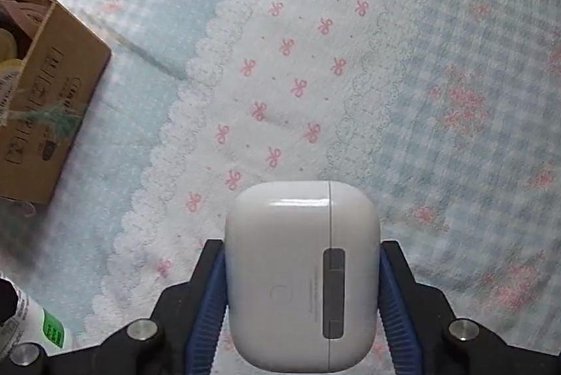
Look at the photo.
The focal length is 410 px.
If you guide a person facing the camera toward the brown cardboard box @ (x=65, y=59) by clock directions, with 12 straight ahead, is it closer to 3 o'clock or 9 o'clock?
3 o'clock
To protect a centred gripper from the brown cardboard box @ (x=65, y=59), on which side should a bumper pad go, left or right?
Left
